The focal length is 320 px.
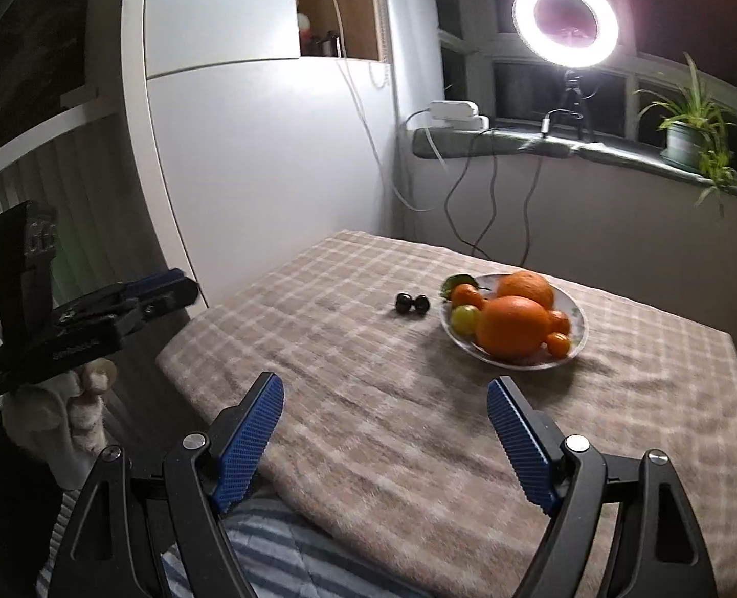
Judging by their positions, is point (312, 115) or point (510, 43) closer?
point (312, 115)

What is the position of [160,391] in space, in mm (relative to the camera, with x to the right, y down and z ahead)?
(-452, 201, 553)

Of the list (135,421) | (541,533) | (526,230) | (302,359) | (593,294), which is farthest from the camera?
(526,230)

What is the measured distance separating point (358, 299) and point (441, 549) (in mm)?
347

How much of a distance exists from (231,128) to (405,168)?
20.60 inches

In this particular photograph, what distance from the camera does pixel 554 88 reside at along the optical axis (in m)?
1.011

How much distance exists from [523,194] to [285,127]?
0.546 metres

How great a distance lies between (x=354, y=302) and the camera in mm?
453

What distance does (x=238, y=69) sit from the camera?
0.396 m

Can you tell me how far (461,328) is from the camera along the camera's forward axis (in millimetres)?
326

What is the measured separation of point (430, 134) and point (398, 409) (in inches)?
27.86

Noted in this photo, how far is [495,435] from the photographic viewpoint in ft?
0.805

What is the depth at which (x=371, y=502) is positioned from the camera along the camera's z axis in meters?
0.209

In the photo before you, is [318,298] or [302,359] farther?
[318,298]

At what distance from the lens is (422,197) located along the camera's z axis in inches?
33.26

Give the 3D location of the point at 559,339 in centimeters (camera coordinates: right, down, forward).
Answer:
(19.0, 4.1, 27.1)

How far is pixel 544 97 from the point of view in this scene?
3.497ft
